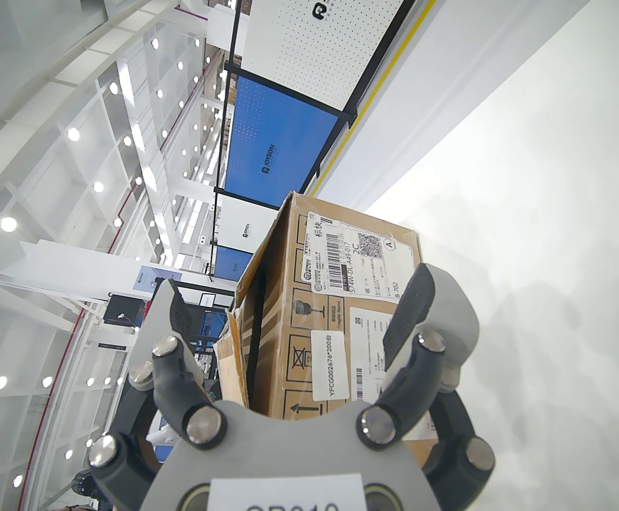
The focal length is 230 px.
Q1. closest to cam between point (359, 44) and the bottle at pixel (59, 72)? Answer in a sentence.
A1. There isn't a bottle in this view.

